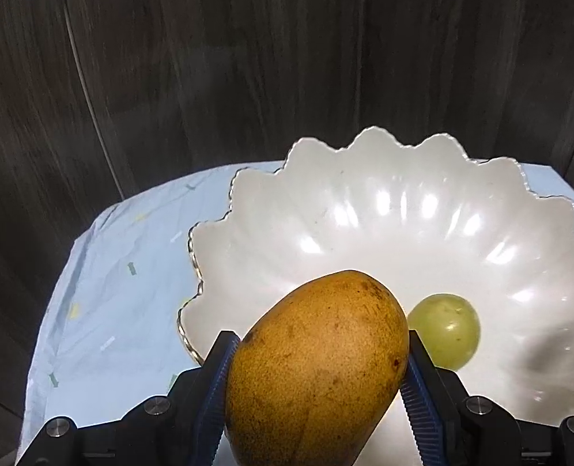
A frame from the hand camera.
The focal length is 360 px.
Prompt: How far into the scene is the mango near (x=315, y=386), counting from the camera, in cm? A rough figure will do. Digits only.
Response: 8

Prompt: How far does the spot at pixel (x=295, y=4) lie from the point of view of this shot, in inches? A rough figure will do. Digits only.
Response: 17

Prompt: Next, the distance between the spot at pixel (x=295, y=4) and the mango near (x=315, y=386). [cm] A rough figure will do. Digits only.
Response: 49

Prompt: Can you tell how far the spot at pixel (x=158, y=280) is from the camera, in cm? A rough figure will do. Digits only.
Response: 27

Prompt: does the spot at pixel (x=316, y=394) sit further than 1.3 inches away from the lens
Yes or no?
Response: Yes

